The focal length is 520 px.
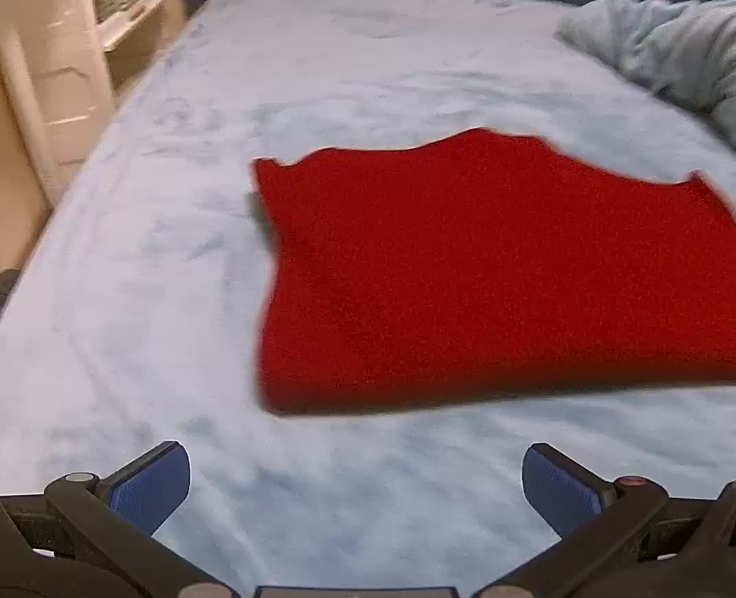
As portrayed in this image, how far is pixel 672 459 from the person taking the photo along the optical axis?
12.64 inches

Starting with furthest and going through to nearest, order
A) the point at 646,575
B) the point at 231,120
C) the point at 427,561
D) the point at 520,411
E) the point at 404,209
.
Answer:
the point at 231,120 > the point at 404,209 > the point at 520,411 > the point at 427,561 > the point at 646,575

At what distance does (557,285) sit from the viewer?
0.39 metres

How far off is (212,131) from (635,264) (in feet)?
1.63

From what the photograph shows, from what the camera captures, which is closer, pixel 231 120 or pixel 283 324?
pixel 283 324

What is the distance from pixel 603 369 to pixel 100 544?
0.35 metres

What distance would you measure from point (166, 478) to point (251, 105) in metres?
0.63

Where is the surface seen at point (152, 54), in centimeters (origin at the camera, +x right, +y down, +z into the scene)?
(-57.5, -66.5, 120.5)

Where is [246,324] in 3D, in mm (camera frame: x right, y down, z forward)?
(-92, 19, 388)

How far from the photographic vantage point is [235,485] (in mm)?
297

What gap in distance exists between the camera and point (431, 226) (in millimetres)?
431

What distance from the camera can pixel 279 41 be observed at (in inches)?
33.90

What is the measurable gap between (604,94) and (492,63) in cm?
20.3

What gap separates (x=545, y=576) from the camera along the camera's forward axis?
64 millimetres

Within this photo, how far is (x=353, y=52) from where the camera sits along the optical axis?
0.82 m

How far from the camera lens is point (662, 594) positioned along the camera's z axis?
5.4 cm

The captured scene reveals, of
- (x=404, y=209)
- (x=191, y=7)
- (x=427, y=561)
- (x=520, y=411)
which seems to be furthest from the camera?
(x=191, y=7)

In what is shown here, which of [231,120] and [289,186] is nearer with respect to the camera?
[289,186]

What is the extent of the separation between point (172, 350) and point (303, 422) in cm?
11.7

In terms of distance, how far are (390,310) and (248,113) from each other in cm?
40.9

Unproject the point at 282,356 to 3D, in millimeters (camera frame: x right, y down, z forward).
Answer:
(-56, 38, 335)

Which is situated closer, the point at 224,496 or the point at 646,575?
the point at 646,575

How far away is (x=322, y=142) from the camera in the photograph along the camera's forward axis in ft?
1.92
